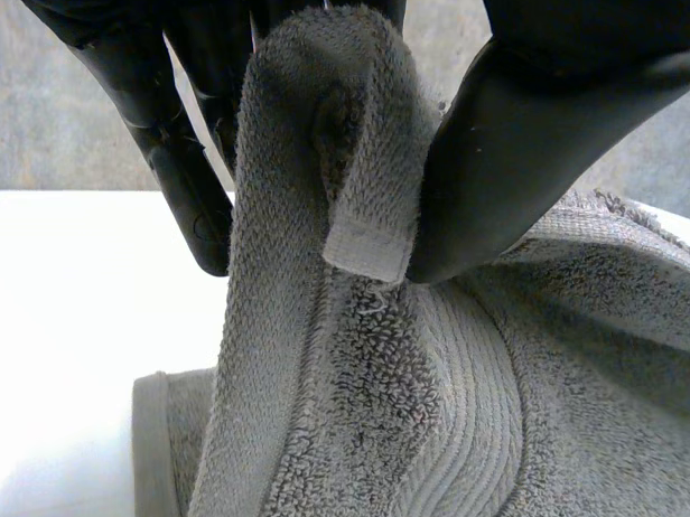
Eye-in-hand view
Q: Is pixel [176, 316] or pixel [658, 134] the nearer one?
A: Pixel [176, 316] is in front.
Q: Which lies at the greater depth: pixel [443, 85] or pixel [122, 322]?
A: Looks like pixel [443, 85].
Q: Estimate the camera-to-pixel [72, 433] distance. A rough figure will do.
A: 9 inches or so.
